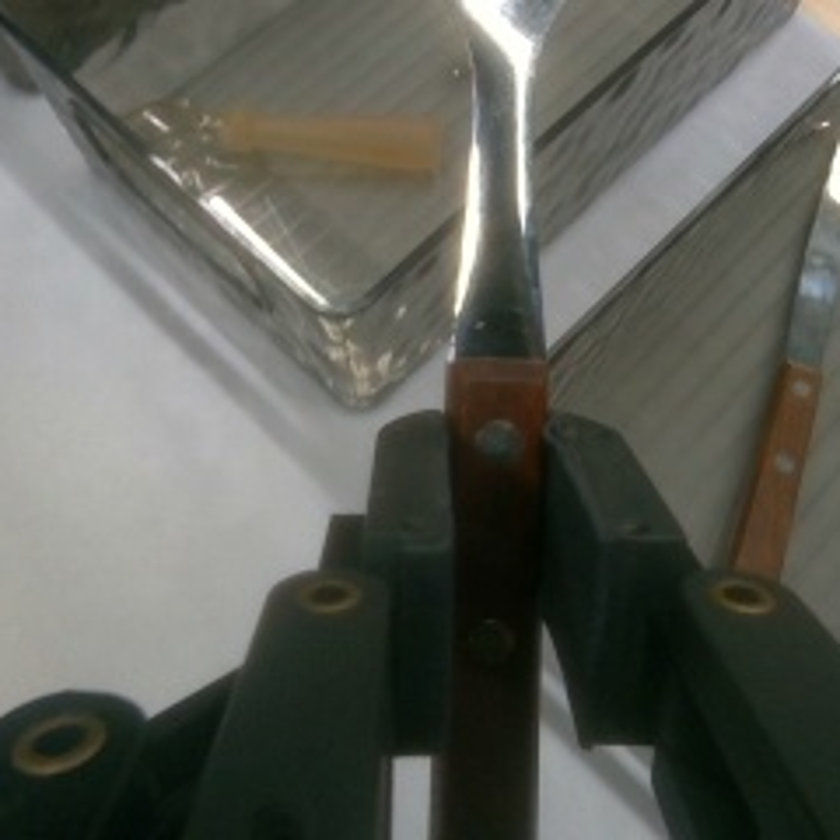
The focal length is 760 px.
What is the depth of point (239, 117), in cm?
26.5
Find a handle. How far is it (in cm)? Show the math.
Position in the image: (393, 145)
Endpoints: (222, 127), (438, 146)
Apparent size = sqrt((438 - 222)^2 + (146 - 127)^2) = 217 px
Real size ≈ 7.6 cm
Distance = focal length * real size / apparent size = 760 * 7.6 / 217 = 26.6 cm
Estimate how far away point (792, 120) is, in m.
0.203
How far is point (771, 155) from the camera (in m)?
0.211
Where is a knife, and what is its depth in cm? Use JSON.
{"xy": [757, 551], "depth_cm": 23.3}
